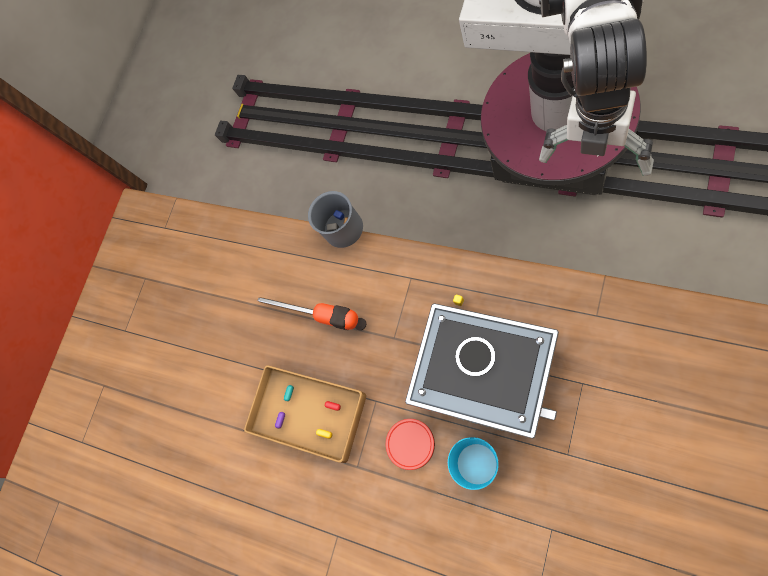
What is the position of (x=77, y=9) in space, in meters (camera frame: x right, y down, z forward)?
(-1.262, -1.147, 2.511)

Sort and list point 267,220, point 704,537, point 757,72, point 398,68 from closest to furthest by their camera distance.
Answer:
1. point 704,537
2. point 267,220
3. point 757,72
4. point 398,68

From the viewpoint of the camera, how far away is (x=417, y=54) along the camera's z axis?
239.1 cm

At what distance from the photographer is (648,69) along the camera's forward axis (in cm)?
211.5

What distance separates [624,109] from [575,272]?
1.507ft

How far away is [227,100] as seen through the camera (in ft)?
8.469

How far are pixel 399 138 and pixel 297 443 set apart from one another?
1413mm

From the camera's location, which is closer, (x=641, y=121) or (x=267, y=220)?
(x=267, y=220)

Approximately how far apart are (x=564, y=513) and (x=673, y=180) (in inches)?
52.71

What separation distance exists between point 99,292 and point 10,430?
1146mm

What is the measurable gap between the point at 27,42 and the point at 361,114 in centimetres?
130.7

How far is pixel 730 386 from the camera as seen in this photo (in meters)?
1.044

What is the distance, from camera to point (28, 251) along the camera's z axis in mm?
2152

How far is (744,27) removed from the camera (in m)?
2.066

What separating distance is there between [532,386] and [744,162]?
4.481 ft

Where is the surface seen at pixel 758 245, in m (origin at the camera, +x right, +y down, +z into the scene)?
(1.138, -0.129, 1.852)

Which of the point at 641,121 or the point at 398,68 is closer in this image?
the point at 641,121

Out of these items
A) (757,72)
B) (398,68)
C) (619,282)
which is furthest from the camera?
(398,68)

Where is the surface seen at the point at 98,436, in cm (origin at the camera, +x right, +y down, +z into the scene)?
(-63.1, 32.8, 134.7)

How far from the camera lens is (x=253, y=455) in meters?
1.238

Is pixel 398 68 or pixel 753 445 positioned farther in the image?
pixel 398 68

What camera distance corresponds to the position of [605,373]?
1104 millimetres

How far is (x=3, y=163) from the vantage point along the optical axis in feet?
6.565
